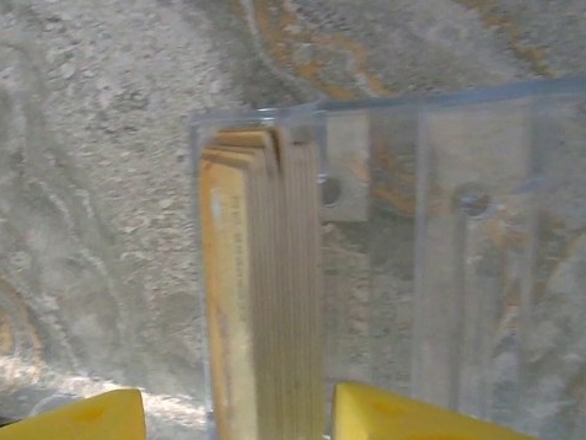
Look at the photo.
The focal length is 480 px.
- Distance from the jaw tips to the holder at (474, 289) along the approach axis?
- 4.8 centimeters
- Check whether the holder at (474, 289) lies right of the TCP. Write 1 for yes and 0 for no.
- 1
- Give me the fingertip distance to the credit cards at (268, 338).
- 1.8 centimeters
